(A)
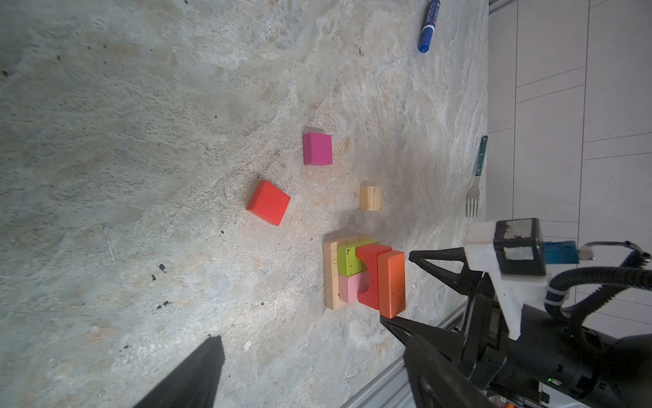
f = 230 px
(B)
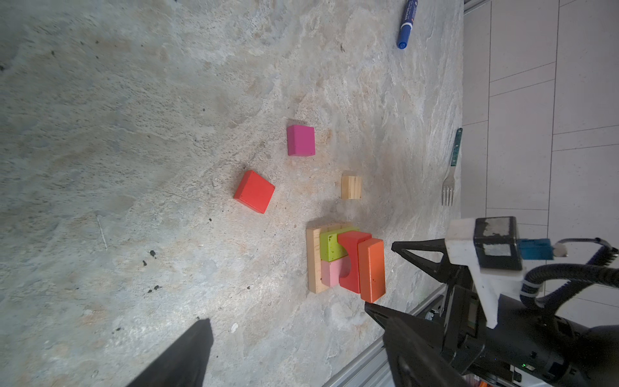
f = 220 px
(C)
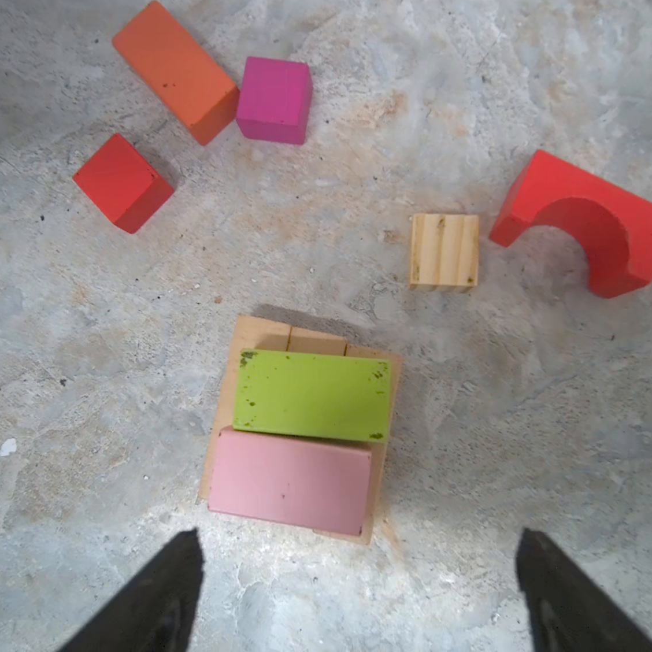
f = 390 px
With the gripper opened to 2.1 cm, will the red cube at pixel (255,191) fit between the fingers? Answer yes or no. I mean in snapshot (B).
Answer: no
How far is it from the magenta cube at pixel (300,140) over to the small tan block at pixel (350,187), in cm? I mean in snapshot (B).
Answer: Somewhere around 10.2 cm.
